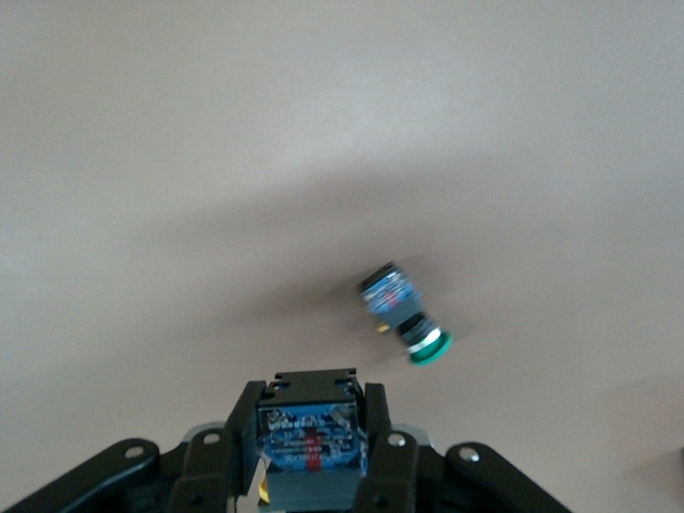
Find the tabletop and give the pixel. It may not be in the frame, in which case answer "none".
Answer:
x=214, y=160
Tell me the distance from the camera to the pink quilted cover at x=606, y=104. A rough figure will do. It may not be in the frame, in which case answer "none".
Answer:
none
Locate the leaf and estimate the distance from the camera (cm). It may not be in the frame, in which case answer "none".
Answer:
none
